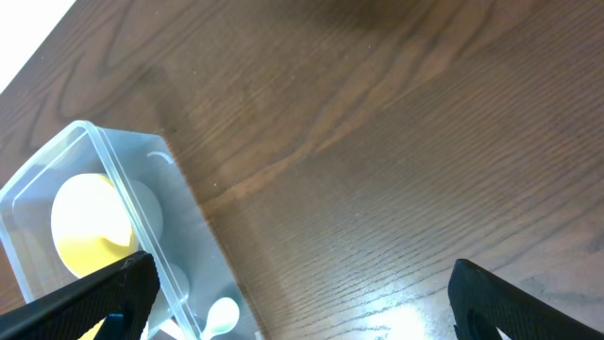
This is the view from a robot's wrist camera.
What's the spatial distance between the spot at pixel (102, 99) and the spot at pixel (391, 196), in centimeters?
I get 37.7 centimeters.
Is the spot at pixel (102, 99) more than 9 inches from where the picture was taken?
yep
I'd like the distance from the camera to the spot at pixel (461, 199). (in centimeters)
I'd estimate 25.8 centimeters.
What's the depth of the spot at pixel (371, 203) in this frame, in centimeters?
The spot at pixel (371, 203) sits about 28.5 centimeters away.
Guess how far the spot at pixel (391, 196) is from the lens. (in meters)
Depth: 0.278 meters.
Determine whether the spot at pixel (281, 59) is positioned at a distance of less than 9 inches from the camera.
nope
